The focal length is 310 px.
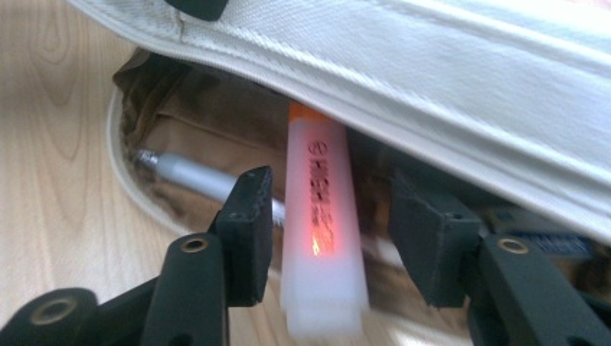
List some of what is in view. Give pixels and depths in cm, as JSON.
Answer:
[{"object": "silver pen", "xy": [190, 178], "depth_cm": 13.6}, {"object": "orange highlighter", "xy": [322, 224], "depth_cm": 8.7}]

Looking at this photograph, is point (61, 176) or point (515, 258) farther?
point (61, 176)

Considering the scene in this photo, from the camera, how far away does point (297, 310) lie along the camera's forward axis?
90 millimetres

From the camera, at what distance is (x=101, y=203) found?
5.67 inches

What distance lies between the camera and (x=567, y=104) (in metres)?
0.07

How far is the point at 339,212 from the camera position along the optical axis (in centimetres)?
9.0

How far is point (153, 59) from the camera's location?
159 mm

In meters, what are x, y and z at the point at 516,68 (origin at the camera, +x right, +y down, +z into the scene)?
(0.046, -0.022, 0.067)

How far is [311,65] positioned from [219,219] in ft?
0.14

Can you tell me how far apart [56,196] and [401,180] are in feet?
0.51

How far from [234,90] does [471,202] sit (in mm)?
122

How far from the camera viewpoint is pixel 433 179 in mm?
89

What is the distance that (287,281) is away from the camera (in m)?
0.08

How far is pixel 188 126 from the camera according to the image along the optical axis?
0.511 feet

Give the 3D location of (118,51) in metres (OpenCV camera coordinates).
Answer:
(-0.115, -0.075, 0.193)

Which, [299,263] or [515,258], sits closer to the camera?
[515,258]

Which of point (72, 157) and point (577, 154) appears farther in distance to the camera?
point (72, 157)

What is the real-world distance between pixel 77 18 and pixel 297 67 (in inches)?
8.37
